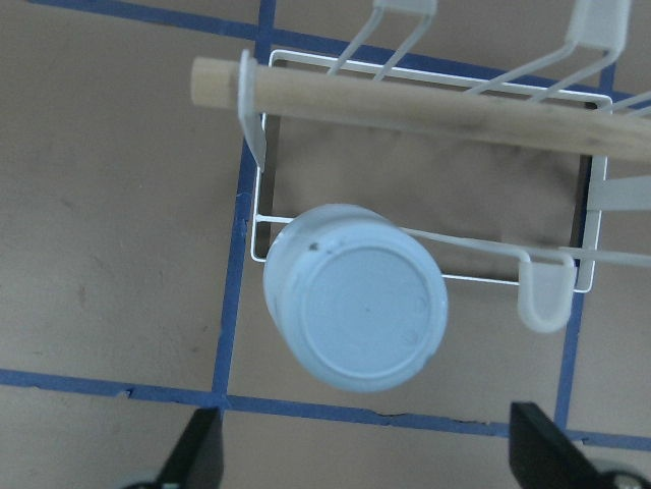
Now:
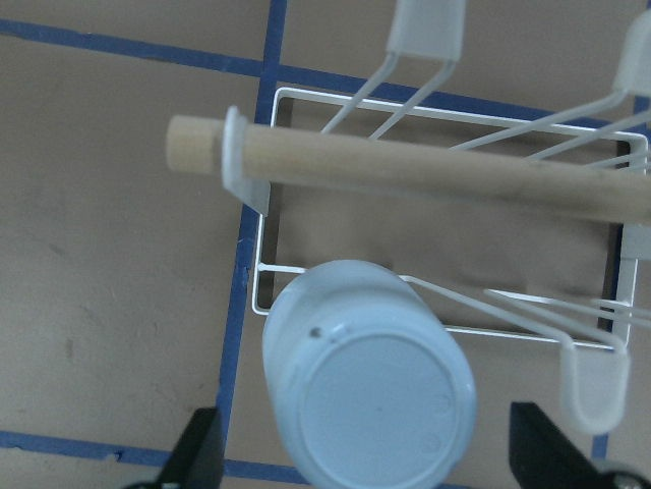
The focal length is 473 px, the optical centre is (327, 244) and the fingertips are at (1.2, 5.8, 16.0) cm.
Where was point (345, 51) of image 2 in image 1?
[334, 15]
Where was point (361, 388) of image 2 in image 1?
[352, 292]
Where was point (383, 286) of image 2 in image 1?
[371, 216]
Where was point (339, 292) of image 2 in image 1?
[332, 220]
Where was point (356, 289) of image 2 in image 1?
[347, 217]
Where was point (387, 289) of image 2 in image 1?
[374, 218]
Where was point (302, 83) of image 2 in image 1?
[295, 46]
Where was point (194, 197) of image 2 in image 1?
[194, 152]
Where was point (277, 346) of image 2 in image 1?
[279, 266]
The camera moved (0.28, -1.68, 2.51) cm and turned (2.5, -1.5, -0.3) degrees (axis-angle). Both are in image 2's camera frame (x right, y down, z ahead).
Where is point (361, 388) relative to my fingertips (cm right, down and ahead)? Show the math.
Match in image 1: (352, 292)
Lens distortion: small
Without the rotation = (352, 292) rotated by (-2.5, 1.5, 0.3) degrees = (364, 313)
Disparity in y = 313 - 388 = -75 px
Pixels from centre = 313 - 244 = 69 px
Depth = (focal length * move down - pixels from centre * move ahead) / disparity = (473 * (-1.68) - 69 * 2.51) / (-75) = (-794.64 - 173.19) / (-75) = -967.83 / (-75) = 12.9 cm
Right of the camera = (x - centre x) * depth / focal length = (361 - 327) * 12.9 / 473 = 0.9 cm
Down from the camera = (y - centre y) * depth / focal length = (388 - 244) * 12.9 / 473 = 3.9 cm
From the fingertips = (right, down, depth) - fingertips = (0.9, 3.9, 12.9) - (1.2, 5.8, 16.0) = (-0.3, -1.9, -3.1) cm
Between the fingers? no
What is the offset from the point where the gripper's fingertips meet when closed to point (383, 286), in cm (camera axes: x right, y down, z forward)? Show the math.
Match in image 1: (371, 216)
Lens distortion: small
Without the rotation = (371, 216) rotated by (-2.5, 1.5, 0.3) degrees = (384, 237)
Disparity in y = 237 - 286 = -49 px
Pixels from centre = 237 - 244 = -7 px
Depth = (focal length * move down - pixels from centre * move ahead) / disparity = (473 * (-1.68) - (-7) * 2.51) / (-49) = (-794.64 - (-17.57)) / (-49) = -777.07 / (-49) = 15.9 cm
Right of the camera = (x - centre x) * depth / focal length = (383 - 327) * 15.9 / 473 = 1.9 cm
Down from the camera = (y - centre y) * depth / focal length = (286 - 244) * 15.9 / 473 = 1.4 cm
From the fingertips = (right, down, depth) - fingertips = (1.9, 1.4, 15.9) - (1.2, 5.8, 16.0) = (0.7, -4.4, -0.1) cm
Between the fingers? no
